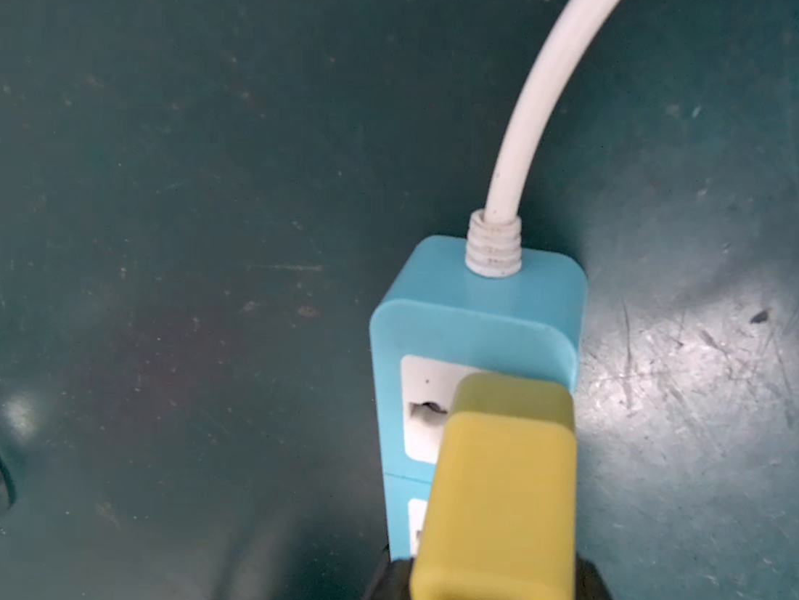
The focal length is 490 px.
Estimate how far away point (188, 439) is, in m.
0.208
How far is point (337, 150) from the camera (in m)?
0.128
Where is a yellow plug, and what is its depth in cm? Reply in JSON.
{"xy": [495, 561], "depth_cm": 6.9}
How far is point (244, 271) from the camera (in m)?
0.156
